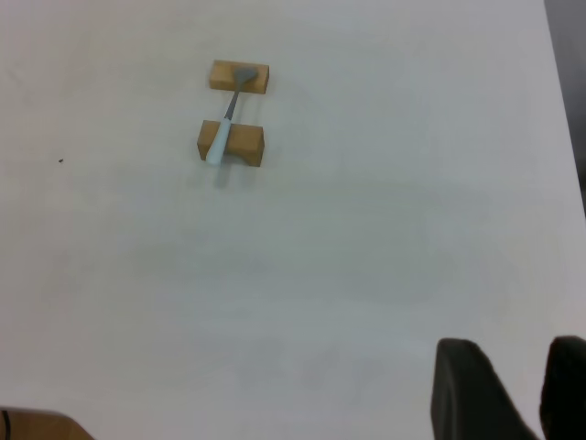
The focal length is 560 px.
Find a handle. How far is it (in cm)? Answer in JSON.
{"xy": [214, 155], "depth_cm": 54.4}
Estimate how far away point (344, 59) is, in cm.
63.9
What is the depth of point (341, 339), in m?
0.48
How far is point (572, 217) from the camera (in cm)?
53.4
